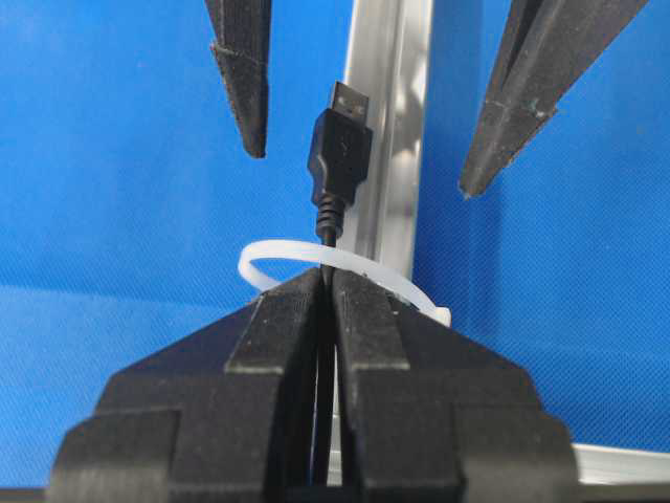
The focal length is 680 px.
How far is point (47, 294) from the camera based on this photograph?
0.25 m

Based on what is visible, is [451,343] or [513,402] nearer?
[513,402]

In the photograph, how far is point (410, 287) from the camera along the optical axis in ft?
0.59

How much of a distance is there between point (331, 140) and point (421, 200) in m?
0.10

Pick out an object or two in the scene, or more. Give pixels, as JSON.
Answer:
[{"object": "thin wire", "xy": [327, 234]}]

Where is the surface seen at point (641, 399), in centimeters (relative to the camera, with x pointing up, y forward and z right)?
(-4.7, 23.1, 10.5)

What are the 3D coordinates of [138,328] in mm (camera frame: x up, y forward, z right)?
(-24, 242, -68)

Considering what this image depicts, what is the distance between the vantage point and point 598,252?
0.25 meters

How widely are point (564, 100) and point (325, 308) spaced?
174 millimetres

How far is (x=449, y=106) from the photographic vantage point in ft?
0.88

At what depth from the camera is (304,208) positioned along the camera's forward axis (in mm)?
257

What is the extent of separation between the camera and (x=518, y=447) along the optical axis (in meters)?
0.08

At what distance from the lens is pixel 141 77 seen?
0.28 meters

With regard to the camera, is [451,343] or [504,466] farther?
[451,343]

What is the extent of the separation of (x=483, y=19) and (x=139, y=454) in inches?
9.98

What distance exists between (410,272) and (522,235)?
5.4 cm

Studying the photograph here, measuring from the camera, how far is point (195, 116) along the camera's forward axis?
27.0cm

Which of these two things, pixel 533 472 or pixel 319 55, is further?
pixel 319 55
